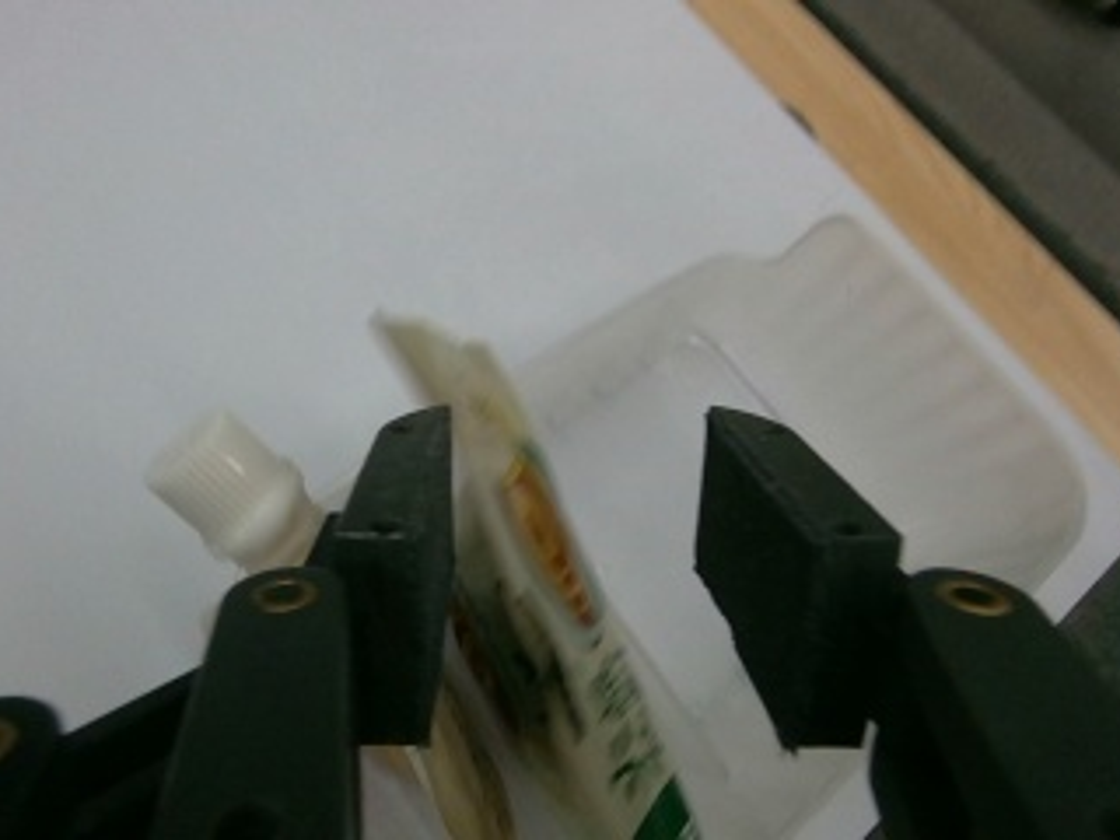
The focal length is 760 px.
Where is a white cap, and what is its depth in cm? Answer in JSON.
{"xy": [222, 481], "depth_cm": 11.2}
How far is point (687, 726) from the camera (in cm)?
27.0
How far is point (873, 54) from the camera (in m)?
1.302
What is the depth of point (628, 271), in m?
0.338
